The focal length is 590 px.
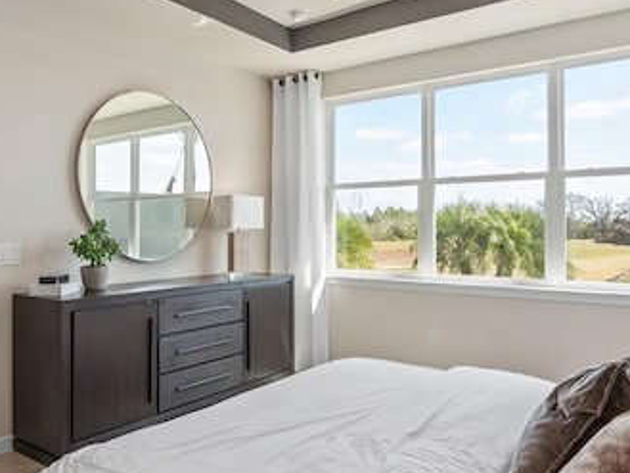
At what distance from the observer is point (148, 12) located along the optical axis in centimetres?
350

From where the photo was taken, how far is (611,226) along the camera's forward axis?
156 inches

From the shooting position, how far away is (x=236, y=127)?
15.6 feet

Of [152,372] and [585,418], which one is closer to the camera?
[585,418]

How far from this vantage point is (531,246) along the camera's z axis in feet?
13.9

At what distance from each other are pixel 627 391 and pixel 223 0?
10.7 feet

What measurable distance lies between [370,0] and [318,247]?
1.95 metres

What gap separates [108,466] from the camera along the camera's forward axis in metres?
1.45

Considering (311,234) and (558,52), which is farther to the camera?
(311,234)

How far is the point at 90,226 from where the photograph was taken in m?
3.49

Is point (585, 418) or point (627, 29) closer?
point (585, 418)

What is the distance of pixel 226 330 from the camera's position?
3835 mm

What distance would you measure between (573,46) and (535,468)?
3.27 m

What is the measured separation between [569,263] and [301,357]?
217cm

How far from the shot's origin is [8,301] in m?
3.08

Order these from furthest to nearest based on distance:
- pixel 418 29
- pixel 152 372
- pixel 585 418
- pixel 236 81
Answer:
pixel 236 81 > pixel 418 29 > pixel 152 372 > pixel 585 418

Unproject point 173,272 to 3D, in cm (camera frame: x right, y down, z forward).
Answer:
(-104, 26, 418)

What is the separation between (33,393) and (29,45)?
6.34ft

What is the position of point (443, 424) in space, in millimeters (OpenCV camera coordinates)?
(387, 577, 1851)

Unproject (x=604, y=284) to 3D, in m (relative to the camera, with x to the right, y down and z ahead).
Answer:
(1.84, 0.31, 3.96)

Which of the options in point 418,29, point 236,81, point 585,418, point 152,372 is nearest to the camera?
point 585,418

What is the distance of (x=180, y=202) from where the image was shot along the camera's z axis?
13.8 ft

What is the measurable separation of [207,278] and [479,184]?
2.11 meters
